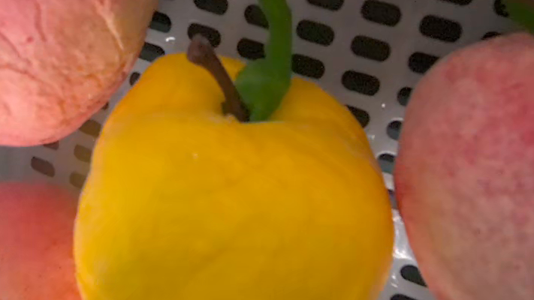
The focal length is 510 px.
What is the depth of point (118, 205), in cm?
9.0
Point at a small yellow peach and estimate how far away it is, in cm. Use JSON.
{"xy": [232, 237], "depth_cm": 8.5}
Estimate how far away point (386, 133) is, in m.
0.148
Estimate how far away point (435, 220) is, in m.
0.088
